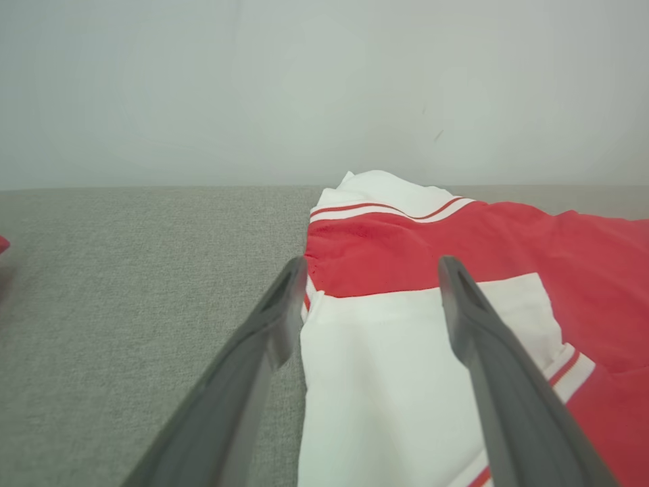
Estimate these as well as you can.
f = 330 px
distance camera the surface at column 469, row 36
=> 0.400 metres
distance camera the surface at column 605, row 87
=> 0.456 metres
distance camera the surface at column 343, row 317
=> 0.199 metres
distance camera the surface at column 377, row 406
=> 0.159 metres
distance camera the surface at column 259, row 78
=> 0.404 metres
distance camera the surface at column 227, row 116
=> 0.426 metres
